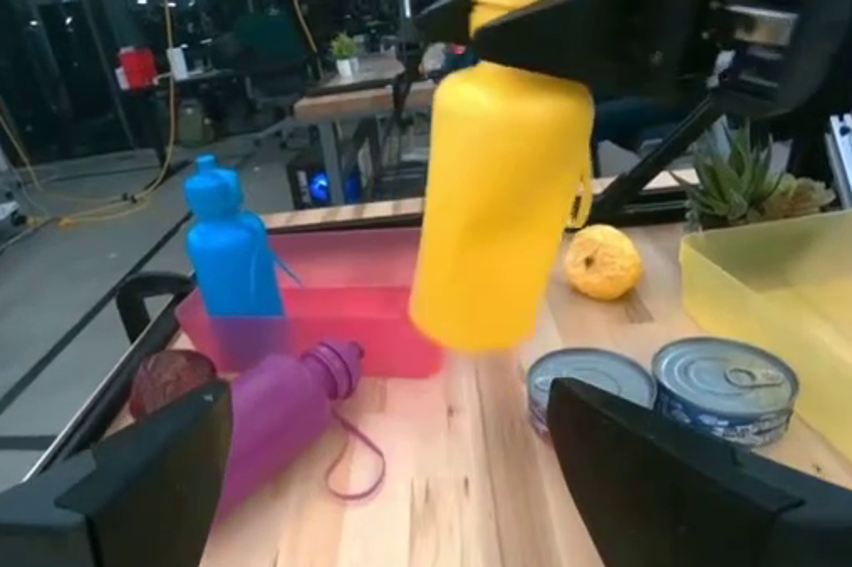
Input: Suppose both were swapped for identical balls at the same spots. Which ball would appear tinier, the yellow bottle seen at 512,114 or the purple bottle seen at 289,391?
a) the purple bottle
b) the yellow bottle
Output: a) the purple bottle
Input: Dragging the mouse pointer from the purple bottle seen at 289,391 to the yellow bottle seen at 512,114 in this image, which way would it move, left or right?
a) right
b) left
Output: a) right
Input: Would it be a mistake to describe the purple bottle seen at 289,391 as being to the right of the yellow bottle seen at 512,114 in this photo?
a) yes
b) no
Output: a) yes
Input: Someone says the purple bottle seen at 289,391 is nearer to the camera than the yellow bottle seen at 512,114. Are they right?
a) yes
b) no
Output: b) no
